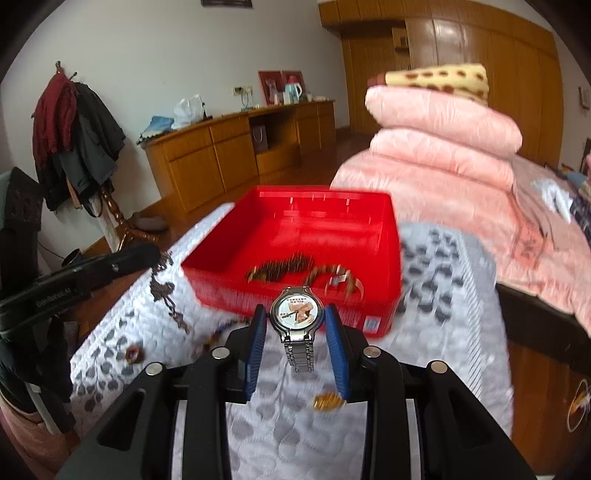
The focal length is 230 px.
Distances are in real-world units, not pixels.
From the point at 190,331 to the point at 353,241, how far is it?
278mm

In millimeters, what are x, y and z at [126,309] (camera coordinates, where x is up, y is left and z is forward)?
(-95, 274, 286)

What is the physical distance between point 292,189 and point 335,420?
1.154ft

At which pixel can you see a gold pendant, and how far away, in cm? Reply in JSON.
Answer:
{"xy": [327, 401], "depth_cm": 17.3}

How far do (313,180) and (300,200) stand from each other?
5.109 feet

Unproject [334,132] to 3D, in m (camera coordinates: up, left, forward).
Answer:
(1.556, -0.509, 2.650)

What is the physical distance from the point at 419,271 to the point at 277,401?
0.808 feet

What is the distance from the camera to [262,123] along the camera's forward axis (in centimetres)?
189.9

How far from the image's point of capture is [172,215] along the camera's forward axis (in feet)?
5.655

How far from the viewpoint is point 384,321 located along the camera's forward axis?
198mm

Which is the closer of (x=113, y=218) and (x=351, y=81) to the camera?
(x=113, y=218)

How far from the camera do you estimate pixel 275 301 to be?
12.4 cm

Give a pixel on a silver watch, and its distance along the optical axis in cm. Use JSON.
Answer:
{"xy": [297, 314], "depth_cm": 11.8}

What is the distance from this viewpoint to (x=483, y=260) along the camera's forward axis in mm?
281

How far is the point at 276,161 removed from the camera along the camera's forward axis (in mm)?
1984

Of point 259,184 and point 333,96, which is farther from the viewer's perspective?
point 333,96

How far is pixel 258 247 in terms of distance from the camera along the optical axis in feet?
1.236

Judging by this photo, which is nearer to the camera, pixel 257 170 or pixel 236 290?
pixel 236 290

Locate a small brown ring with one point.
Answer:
(133, 355)

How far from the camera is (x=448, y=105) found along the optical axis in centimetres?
54.5
